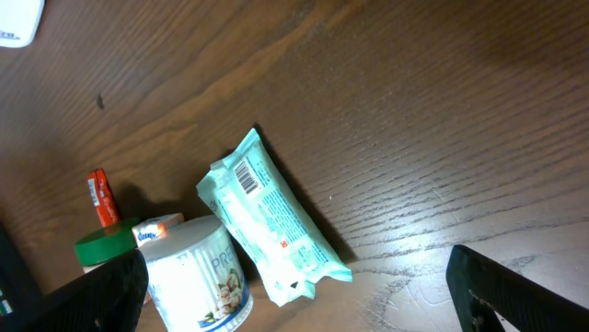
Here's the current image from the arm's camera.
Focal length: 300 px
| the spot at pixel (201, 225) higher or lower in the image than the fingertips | higher |
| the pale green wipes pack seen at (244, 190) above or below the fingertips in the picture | above |
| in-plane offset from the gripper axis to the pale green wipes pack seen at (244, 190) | 4 cm left / 4 cm down |
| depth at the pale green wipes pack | 23 cm |
